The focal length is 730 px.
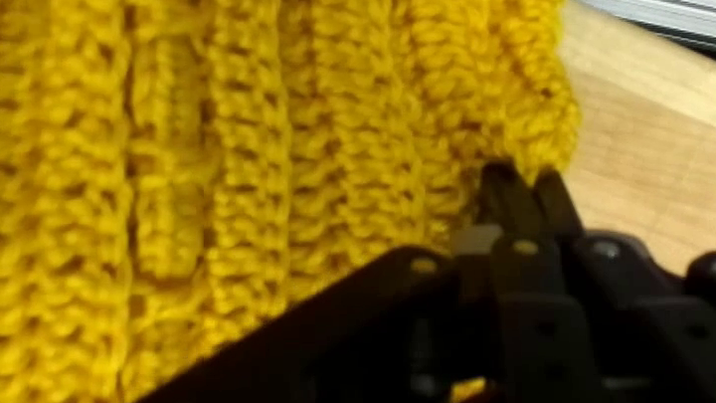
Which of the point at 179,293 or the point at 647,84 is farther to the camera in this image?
the point at 647,84

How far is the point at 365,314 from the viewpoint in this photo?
4.30 inches

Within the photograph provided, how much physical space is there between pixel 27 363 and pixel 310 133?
0.07 meters

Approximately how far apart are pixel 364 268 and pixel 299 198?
0.04 m

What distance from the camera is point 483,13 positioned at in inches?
6.61

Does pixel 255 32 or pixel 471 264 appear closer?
pixel 471 264

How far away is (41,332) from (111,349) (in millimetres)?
13

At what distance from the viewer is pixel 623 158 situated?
20.6 cm

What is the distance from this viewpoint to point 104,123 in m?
0.15

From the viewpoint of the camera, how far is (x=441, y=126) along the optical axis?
0.544 feet

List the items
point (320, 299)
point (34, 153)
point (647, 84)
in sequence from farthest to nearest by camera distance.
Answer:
point (647, 84) → point (34, 153) → point (320, 299)

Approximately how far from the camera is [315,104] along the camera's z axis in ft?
0.52

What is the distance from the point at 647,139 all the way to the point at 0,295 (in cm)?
16.9

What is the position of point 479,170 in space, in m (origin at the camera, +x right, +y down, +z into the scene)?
(0.028, -0.007, 0.166)

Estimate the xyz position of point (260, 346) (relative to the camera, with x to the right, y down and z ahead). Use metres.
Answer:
(-0.013, 0.020, 0.103)

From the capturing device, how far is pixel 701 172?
21.2 centimetres

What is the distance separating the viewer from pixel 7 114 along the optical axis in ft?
0.47

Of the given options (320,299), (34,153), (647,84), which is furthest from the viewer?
(647,84)

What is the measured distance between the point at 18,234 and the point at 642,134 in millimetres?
163

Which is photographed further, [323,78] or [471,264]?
[323,78]

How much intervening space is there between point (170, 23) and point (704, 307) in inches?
4.42

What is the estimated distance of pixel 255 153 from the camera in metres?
0.15

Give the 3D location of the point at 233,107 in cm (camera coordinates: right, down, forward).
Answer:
(-2.6, -2.0, 15.3)
